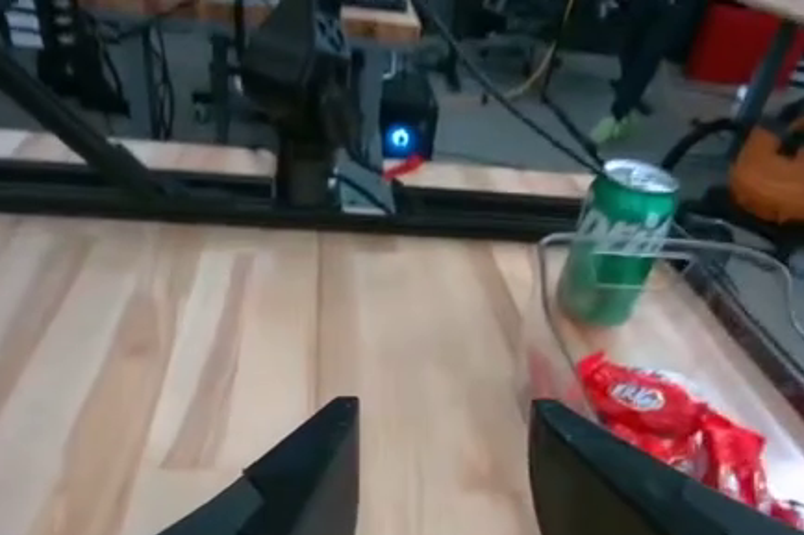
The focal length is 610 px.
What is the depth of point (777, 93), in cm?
353.5
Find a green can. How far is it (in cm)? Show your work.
Position in the image: (628, 210)
Edges: (590, 323), (644, 163)
Size in pixels = √((644 − 590)² + (323 − 163)²) = 169 px
Real size ≈ 12.7 cm
Distance from the camera = focal length × real size / size in pixels = 610 × 12.7 / 169 = 45.8 cm
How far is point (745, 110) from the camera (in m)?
3.214
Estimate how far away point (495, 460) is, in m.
0.368
